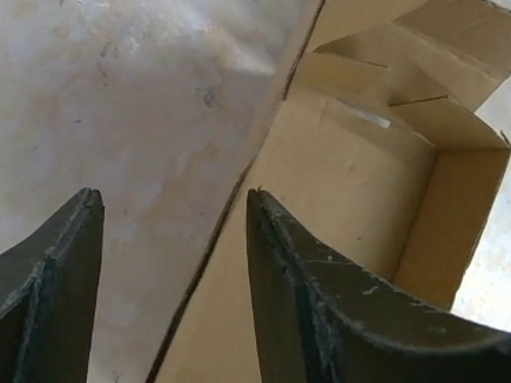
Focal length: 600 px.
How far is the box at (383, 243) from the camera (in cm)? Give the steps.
Physical span ≈ 11.7 cm
Edge pixels: (245, 171), (460, 284)
Span in the image = √((460 - 245)² + (284 - 171)²) = 243 px
Depth = focal length · physical span / span in the image = 600 · 11.7 / 243 = 28.9 cm
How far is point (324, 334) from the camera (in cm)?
7.2
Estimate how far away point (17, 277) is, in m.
0.089
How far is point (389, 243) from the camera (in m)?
0.322
